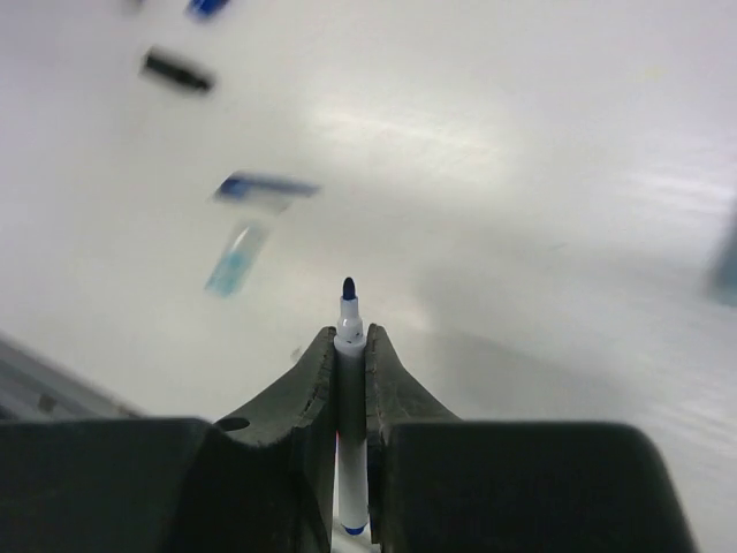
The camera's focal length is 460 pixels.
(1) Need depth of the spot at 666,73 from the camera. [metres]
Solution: It's 0.152 m away.
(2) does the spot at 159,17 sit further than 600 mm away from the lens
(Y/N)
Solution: N
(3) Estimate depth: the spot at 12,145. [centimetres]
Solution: 27.4 cm.
